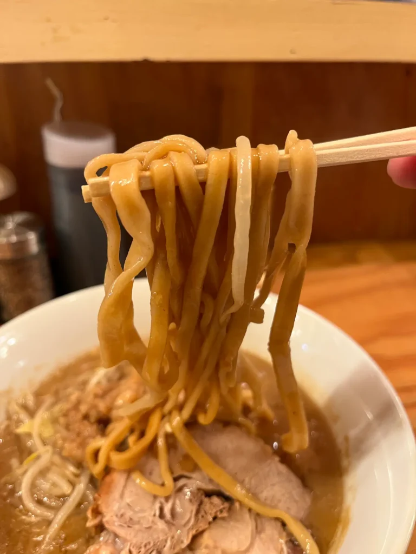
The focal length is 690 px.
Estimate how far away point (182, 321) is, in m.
0.441
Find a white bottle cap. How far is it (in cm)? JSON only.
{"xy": [75, 143], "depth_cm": 59.2}
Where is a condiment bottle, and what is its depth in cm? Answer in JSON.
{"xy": [71, 204], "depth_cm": 62.3}
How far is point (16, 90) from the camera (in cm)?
63.2
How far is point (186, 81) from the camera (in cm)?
65.6
